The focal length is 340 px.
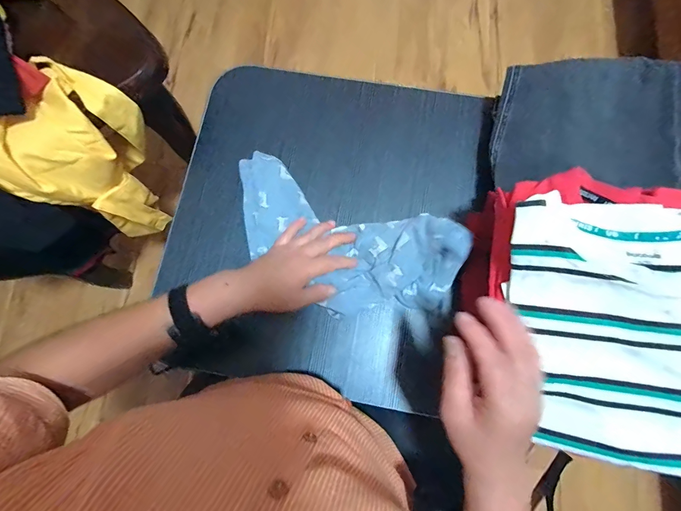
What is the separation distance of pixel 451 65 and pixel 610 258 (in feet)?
2.521

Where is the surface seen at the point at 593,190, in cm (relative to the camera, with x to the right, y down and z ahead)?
(24.8, -6.4, 33.0)

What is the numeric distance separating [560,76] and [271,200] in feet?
1.416

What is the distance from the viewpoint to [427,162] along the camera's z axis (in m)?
0.520

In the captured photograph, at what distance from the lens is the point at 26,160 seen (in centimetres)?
40.6

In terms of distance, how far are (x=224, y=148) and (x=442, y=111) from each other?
1.151 feet

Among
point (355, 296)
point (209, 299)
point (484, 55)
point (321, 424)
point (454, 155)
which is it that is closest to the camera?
point (321, 424)

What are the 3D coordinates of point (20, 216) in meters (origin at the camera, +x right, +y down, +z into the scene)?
(-0.409, -0.050, 0.432)

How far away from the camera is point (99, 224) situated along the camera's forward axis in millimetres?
548

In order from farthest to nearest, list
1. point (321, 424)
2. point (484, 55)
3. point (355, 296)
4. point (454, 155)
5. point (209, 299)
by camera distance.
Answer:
point (484, 55) → point (454, 155) → point (355, 296) → point (209, 299) → point (321, 424)

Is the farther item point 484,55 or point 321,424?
point 484,55

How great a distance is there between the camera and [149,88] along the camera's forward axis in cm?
45.2

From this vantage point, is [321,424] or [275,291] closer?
[321,424]

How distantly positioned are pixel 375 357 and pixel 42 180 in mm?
491

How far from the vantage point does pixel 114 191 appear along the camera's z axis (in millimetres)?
494

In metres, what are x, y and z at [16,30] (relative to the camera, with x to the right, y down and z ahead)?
(-0.442, -0.308, 0.453)

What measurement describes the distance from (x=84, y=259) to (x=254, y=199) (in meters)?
0.347

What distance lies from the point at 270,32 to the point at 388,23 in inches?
12.95

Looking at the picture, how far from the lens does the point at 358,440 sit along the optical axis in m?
0.346

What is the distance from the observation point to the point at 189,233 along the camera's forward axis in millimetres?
500

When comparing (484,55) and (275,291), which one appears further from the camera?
(484,55)

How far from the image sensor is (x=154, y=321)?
36.8 cm

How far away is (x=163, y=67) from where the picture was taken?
1.470 feet
